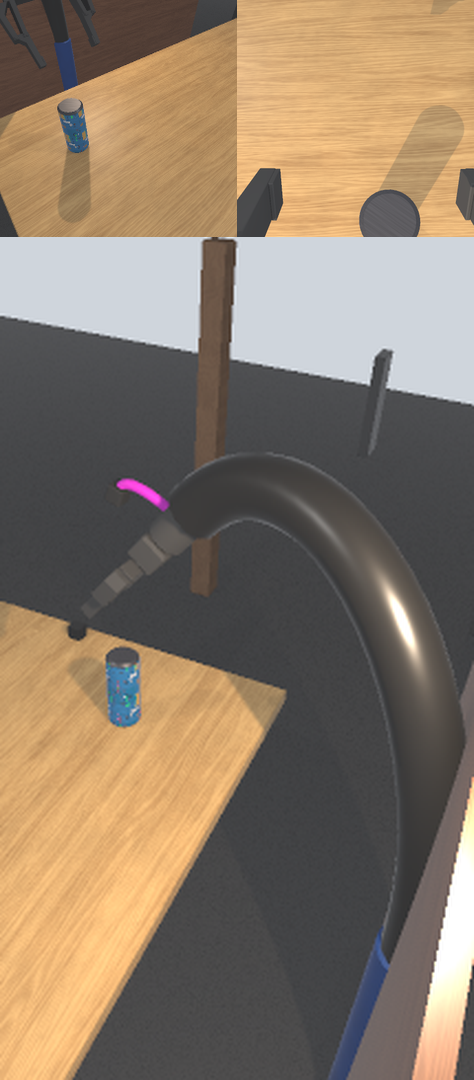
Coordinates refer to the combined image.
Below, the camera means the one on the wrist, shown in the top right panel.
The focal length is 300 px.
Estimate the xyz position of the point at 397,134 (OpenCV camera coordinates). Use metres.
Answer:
(0.059, 0.023, 0.418)

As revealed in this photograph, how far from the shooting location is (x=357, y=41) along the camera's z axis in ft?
1.563

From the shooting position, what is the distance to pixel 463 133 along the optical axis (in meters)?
0.414

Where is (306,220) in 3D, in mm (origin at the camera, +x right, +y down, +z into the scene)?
(-63, 133, 385)

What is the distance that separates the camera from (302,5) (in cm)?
50.7

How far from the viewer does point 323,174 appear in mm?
405

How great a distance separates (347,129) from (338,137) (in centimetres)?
1.7

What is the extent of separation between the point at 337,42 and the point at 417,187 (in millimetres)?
255

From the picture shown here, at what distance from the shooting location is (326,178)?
40.3 cm

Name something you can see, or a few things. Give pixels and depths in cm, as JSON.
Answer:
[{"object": "can", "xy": [389, 221], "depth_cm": 25.2}]

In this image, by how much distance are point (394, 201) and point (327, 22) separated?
1.104ft

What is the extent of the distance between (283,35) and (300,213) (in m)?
0.280

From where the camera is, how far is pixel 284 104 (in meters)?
0.445

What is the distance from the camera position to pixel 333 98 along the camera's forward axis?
0.444 metres

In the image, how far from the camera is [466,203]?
0.141m
